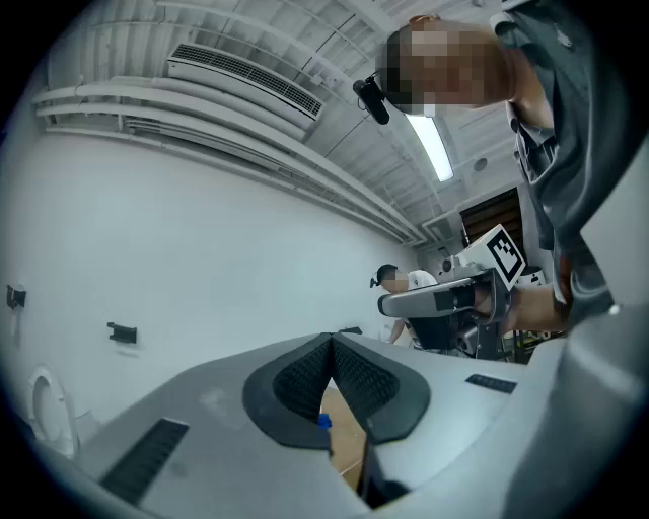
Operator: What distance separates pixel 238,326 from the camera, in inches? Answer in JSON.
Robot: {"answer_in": 35.5}
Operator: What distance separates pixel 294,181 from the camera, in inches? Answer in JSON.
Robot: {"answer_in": 64.8}
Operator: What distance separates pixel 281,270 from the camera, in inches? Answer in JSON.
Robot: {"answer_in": 49.6}
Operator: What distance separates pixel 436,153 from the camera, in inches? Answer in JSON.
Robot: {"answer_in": 46.5}
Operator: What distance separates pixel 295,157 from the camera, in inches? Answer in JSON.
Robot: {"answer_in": 60.2}
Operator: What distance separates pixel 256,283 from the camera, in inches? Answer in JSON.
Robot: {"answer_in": 42.7}
